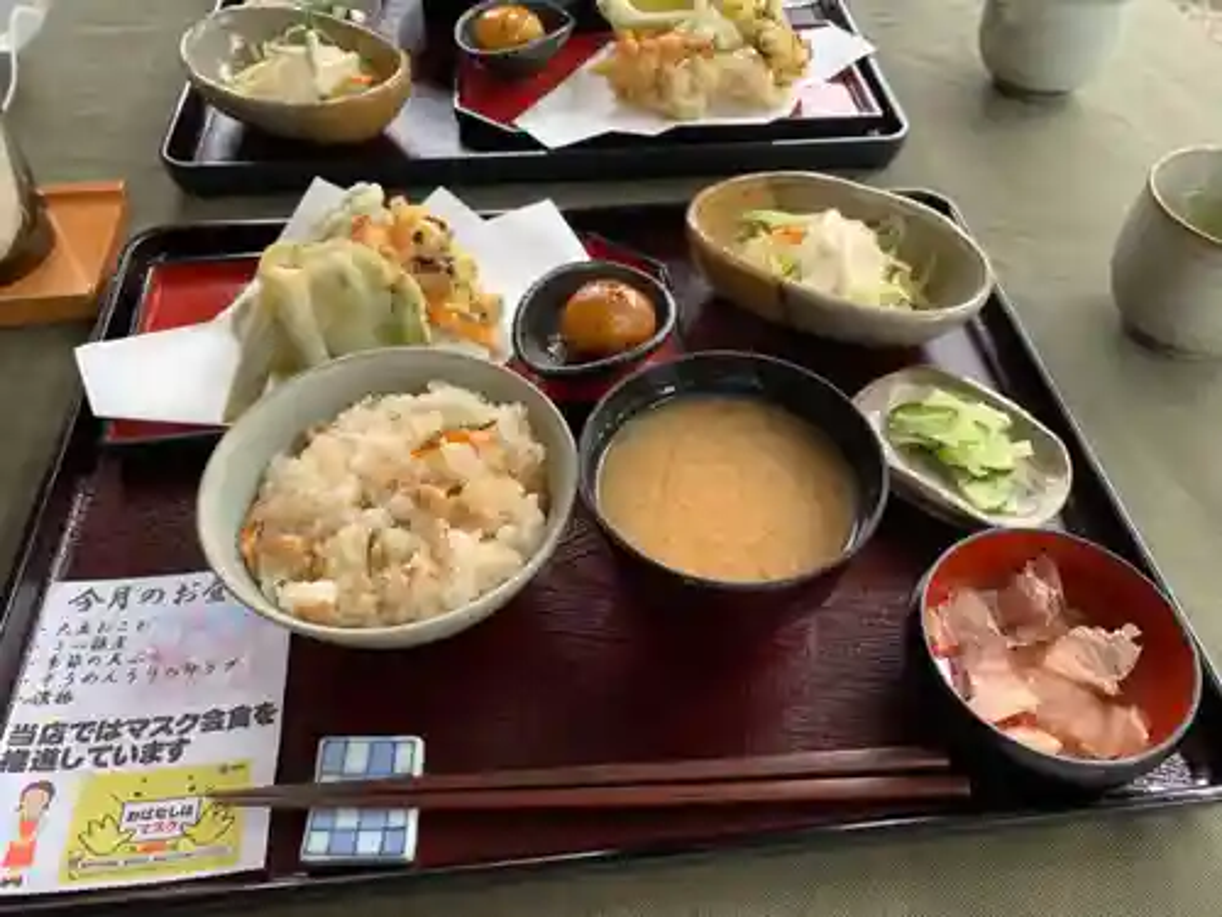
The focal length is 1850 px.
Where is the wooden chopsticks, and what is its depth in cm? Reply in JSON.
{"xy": [643, 786], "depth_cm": 55.4}
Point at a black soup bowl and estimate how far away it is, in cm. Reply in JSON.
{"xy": [771, 392], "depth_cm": 63.9}
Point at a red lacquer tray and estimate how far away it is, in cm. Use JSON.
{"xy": [223, 287], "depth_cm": 73.4}
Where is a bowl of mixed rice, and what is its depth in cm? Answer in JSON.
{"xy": [387, 495], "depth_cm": 60.5}
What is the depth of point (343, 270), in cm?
66.9
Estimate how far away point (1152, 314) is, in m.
0.72
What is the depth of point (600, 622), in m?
0.61
